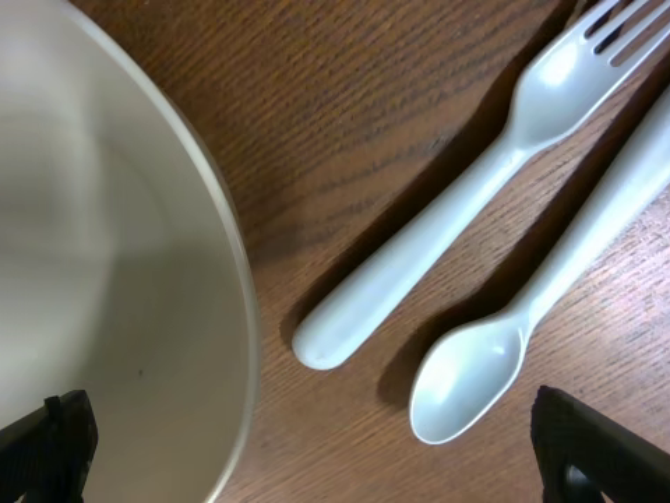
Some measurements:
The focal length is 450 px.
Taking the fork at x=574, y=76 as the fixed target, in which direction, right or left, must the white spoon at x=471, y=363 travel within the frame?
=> right
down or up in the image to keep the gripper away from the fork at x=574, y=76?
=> down
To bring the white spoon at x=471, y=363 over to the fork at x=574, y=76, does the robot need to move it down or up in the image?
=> up
